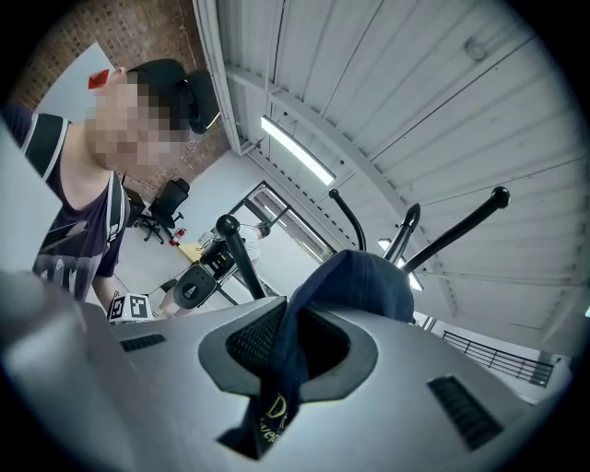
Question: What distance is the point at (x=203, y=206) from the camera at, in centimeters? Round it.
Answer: 288 centimeters

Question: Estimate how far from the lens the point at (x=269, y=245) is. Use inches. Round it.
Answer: 131 inches

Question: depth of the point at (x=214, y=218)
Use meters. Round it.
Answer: 2.96 meters

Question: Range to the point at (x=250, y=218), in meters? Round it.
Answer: 3.28 meters

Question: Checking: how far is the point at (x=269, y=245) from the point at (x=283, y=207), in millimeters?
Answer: 993 millimeters

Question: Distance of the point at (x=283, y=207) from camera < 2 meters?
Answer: no

